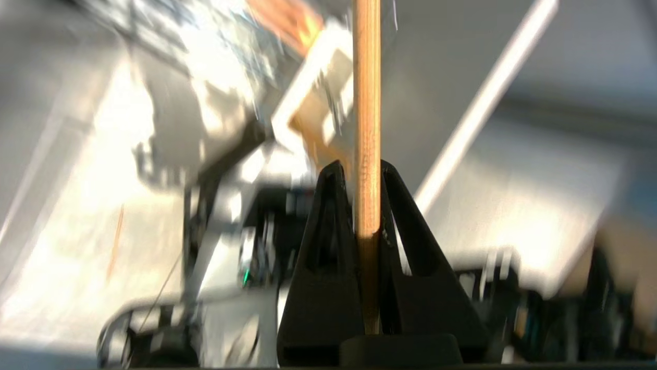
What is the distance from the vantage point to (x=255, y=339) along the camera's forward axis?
1.675 ft

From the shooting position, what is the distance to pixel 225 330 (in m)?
0.493

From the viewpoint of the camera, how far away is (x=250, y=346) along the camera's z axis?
508 millimetres

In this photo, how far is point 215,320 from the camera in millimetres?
484

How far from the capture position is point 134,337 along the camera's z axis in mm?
445

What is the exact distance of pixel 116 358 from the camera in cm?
43.9

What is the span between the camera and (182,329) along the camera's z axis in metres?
0.464

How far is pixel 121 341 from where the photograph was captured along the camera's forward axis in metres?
0.445
